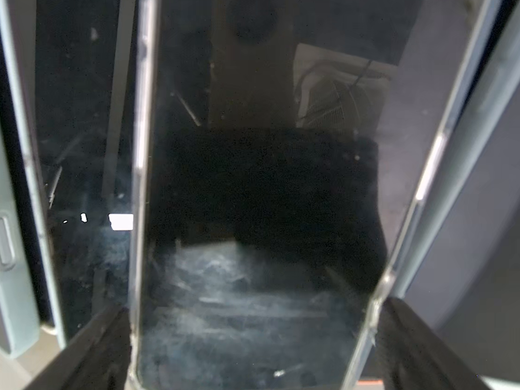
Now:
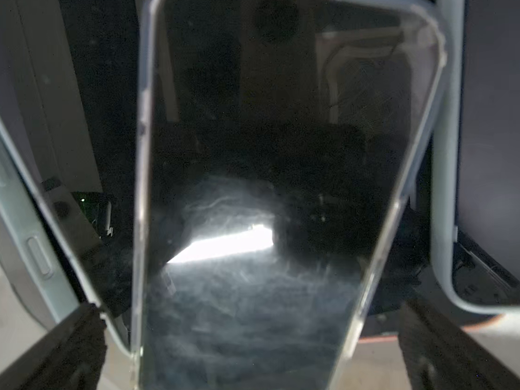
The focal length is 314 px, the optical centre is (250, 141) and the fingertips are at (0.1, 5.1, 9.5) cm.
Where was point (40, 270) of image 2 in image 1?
[0, 258]
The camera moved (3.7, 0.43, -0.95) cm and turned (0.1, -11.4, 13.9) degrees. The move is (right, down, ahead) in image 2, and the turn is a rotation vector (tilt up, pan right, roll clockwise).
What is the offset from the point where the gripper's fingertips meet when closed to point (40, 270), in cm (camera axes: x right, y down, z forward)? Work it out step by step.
Same point in image 1: (0, 258)
Lens distortion: small
With the camera's turn undone = (0, 258) rotated by (-0.1, 11.4, -13.9) degrees = (118, 289)
Parallax in x = 118 - 40 = 78 px
Pixels from centre = 118 - 250 = -132 px
Depth = (focal length · move right - pixels from centre · move ahead) / parallax = (314 · 3.7 - (-132) · (-0.95)) / 78 = (1161.8 - 125.4) / 78 = 1036.4 / 78 = 13.3 cm
Right of the camera ≈ -8.9 cm
Down from the camera ≈ 5.1 cm
Offset = (right, down, depth) - fingertips = (-8.9, 5.1, 13.3) - (0.1, 5.1, 9.5) = (-9.0, 0.0, 3.8) cm
Between the fingers? no
